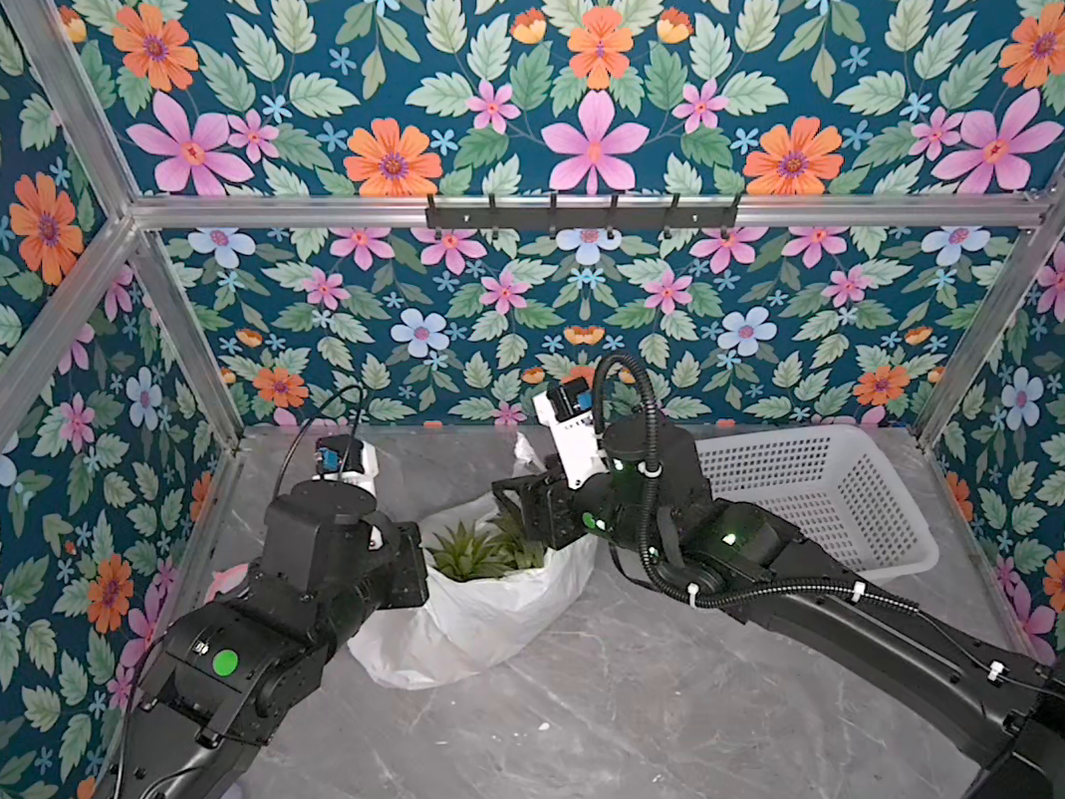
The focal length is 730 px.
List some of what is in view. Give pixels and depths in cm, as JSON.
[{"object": "black hook rail", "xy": [491, 214], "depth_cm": 93.9}]
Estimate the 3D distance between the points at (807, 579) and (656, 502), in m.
0.12
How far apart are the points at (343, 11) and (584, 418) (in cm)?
54.0
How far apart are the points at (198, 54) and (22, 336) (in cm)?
36.7
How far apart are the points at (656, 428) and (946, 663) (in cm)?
24.1
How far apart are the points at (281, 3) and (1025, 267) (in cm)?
98.1
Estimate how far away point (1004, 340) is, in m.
1.07
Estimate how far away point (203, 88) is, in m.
0.84
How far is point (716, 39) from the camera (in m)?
0.80
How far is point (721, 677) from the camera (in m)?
0.95
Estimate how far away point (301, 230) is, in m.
0.99
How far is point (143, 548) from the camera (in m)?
1.04
